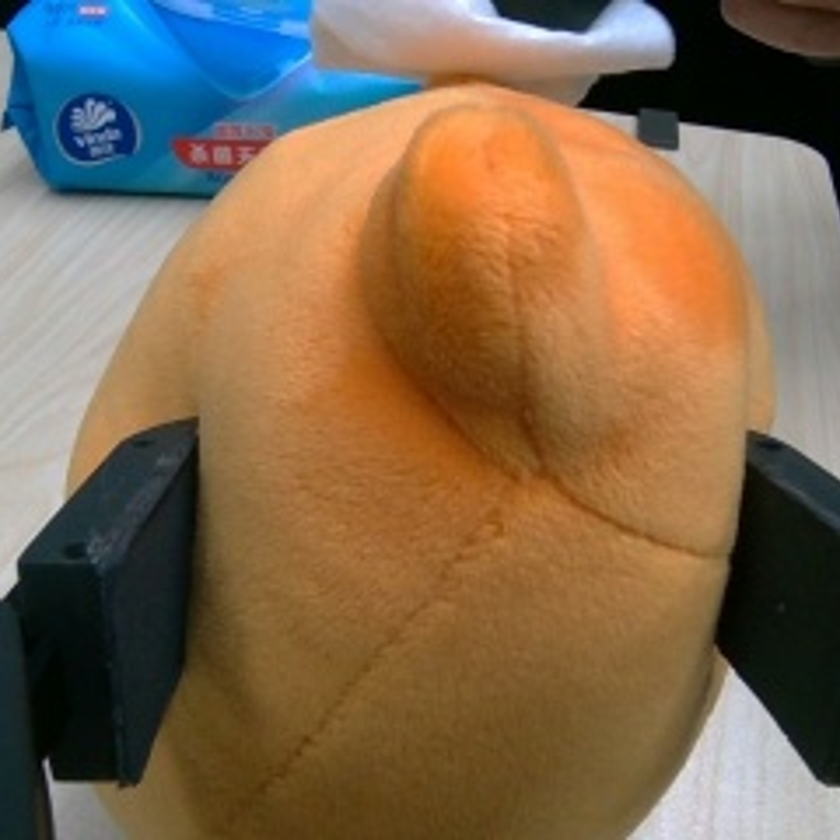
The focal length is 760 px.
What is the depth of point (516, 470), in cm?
6.9
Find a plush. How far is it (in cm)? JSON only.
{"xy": [446, 323], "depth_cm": 6.6}
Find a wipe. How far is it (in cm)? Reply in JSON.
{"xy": [425, 40], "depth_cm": 12.6}
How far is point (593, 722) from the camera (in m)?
0.07
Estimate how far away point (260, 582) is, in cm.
7.5
